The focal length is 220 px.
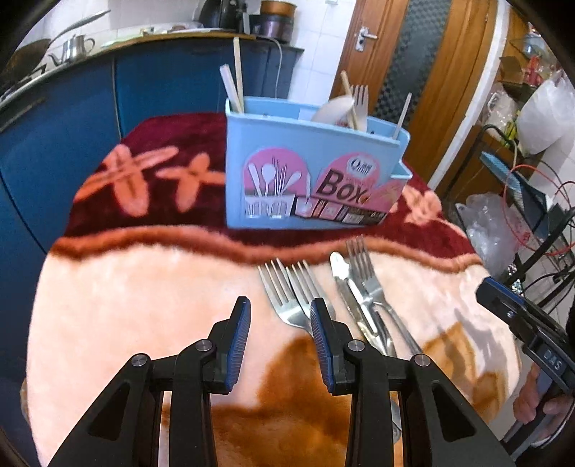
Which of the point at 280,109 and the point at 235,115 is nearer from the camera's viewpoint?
the point at 235,115

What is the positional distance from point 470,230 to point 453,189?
0.260m

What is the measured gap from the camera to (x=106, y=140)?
42.6 cm

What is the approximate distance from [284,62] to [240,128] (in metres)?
1.366

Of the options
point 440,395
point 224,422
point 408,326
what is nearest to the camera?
point 440,395

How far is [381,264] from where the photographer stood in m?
0.208

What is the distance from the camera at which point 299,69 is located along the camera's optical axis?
116.1cm

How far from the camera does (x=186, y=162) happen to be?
25.9 centimetres

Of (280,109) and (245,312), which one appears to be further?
(280,109)

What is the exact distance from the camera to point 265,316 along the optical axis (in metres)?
0.156

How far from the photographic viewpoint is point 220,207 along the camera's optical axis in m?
0.221

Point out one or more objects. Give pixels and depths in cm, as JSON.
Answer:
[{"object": "blanket", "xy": [143, 305], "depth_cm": 14.0}, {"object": "box", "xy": [308, 179], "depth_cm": 17.4}, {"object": "knife", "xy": [346, 287], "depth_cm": 18.0}, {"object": "pale fork", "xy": [359, 104], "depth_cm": 18.2}, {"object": "wooden spoon", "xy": [336, 107], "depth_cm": 13.6}]

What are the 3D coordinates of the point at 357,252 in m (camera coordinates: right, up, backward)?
(0.073, -0.006, -0.209)

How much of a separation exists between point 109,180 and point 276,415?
0.309m

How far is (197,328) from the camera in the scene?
5.54 inches

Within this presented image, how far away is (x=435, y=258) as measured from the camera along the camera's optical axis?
23.1 cm

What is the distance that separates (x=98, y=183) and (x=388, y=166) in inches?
13.18

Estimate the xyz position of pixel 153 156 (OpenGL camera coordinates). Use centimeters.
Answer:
(-18.4, 12.7, -25.9)
